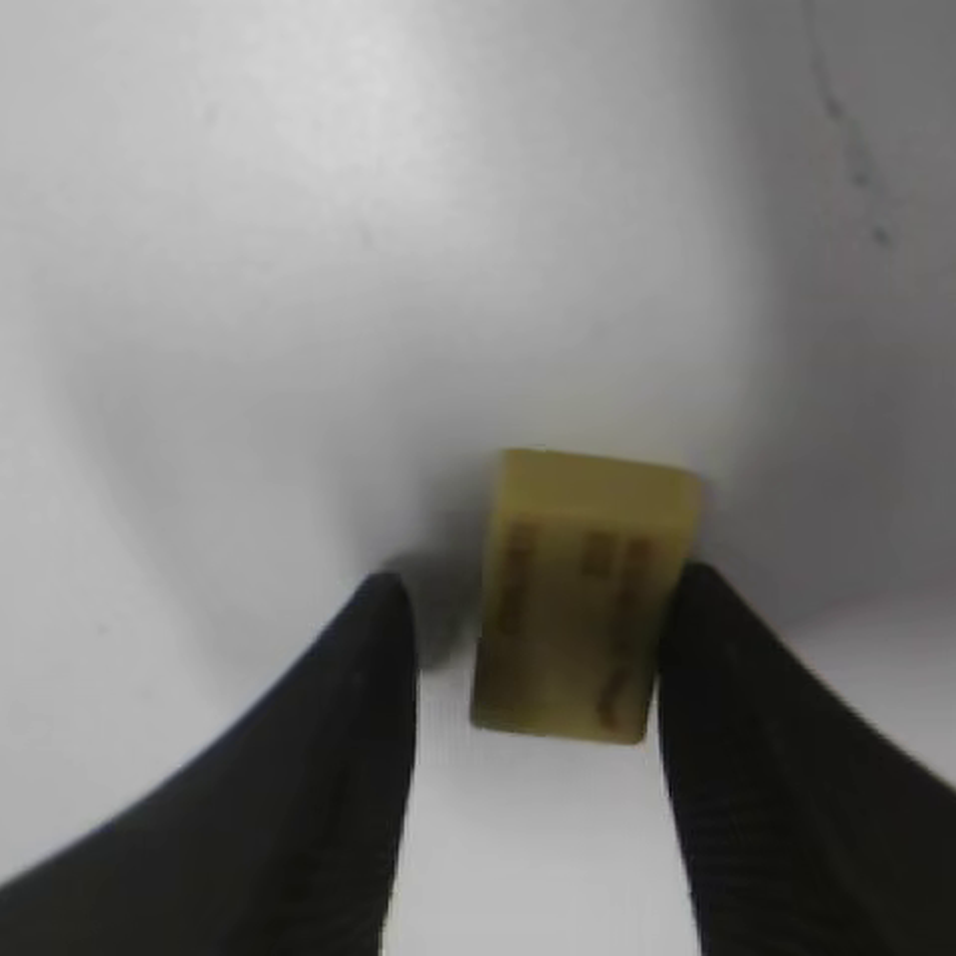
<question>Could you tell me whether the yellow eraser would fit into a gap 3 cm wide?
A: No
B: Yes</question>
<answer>B</answer>
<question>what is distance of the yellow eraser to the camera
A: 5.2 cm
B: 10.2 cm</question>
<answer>B</answer>
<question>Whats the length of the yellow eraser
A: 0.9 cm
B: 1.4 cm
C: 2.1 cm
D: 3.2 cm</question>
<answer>D</answer>
